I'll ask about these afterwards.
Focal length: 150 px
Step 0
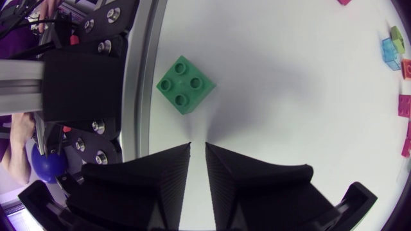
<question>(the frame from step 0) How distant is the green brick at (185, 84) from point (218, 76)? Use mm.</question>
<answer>29 mm</answer>
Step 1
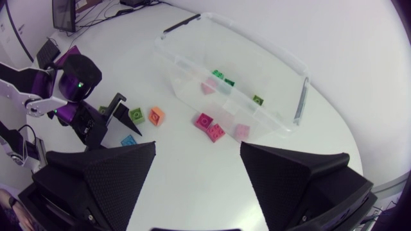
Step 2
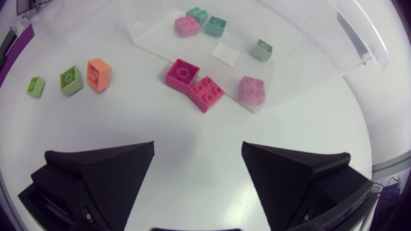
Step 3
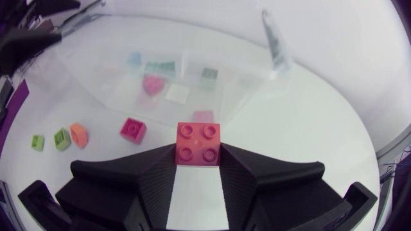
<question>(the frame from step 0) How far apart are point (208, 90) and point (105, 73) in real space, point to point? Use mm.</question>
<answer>75 mm</answer>
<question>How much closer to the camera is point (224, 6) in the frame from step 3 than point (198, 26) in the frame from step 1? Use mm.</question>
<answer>126 mm</answer>
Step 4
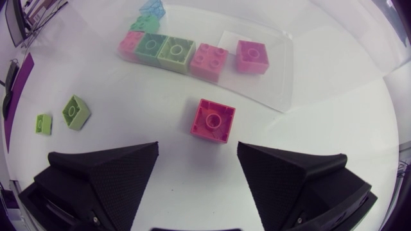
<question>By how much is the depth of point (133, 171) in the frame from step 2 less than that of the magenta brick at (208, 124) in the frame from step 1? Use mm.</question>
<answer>268 mm</answer>
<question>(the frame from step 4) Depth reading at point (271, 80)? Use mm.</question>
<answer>161 mm</answer>
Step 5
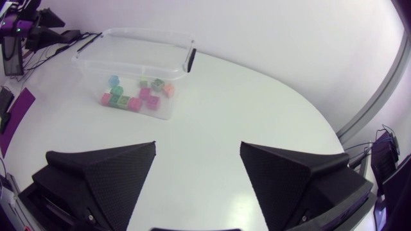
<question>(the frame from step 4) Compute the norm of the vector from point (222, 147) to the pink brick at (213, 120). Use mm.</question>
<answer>30 mm</answer>
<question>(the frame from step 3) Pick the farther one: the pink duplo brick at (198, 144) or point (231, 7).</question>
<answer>point (231, 7)</answer>
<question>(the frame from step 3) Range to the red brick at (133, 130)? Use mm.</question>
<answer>213 mm</answer>
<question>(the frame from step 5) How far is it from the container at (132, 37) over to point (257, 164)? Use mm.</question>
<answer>438 mm</answer>
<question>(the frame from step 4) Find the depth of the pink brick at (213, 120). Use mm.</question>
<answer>131 mm</answer>
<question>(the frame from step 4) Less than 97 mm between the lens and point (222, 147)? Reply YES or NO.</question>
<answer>NO</answer>
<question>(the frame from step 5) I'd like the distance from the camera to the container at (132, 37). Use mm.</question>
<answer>360 mm</answer>
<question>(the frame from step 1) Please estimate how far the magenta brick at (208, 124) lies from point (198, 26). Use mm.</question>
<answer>234 mm</answer>
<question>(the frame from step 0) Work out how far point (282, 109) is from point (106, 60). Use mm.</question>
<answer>133 mm</answer>
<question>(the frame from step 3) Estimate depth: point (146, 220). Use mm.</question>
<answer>41 mm</answer>
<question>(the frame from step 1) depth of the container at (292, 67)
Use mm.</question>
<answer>265 mm</answer>
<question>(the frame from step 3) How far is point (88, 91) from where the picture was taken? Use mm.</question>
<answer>270 mm</answer>
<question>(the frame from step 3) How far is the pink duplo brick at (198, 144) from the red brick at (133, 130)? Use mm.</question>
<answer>156 mm</answer>
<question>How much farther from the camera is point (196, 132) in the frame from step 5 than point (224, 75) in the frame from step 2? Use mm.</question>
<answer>206 mm</answer>
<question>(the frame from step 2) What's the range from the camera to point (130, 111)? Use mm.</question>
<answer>163 mm</answer>
